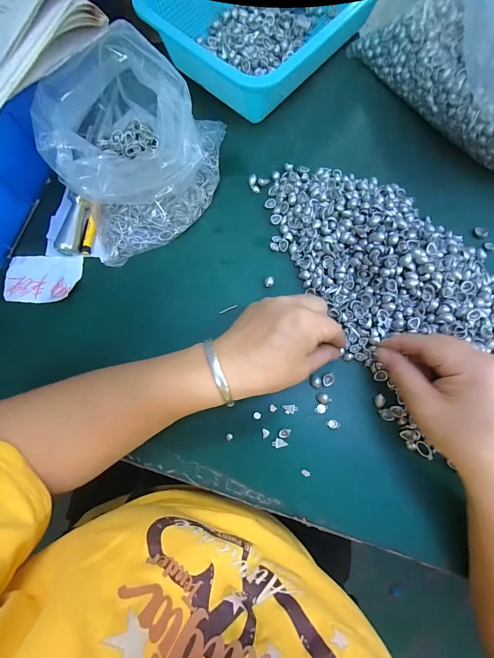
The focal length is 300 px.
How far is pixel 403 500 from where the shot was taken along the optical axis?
0.269 m

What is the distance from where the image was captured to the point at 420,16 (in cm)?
32.1

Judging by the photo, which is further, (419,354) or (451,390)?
(419,354)

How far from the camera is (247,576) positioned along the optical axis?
0.685 feet

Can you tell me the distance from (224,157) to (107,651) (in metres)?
0.401

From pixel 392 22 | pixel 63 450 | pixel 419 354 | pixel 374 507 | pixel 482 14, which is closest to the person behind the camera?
pixel 63 450

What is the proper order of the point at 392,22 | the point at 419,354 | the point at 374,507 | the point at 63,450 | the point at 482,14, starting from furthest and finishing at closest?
1. the point at 392,22
2. the point at 482,14
3. the point at 374,507
4. the point at 419,354
5. the point at 63,450

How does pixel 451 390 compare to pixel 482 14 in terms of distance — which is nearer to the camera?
pixel 451 390

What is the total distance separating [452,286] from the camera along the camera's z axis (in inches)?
11.40

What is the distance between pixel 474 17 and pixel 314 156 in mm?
192

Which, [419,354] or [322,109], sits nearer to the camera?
[419,354]

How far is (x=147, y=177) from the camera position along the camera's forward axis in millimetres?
297

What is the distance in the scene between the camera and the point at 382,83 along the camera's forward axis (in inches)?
14.75

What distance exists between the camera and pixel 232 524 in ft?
0.806

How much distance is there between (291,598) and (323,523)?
70mm

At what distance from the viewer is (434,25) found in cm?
31.4

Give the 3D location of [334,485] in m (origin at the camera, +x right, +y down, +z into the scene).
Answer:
(0.078, 0.140, 0.271)

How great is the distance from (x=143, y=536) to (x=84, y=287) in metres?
0.242

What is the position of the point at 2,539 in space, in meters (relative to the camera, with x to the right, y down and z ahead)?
(-0.125, 0.107, 0.154)

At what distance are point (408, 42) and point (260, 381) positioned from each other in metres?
0.398

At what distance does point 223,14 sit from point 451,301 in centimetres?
43.5

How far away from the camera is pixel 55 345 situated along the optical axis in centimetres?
30.5

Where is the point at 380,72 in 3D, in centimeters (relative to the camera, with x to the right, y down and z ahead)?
(16.0, -30.7, 36.4)
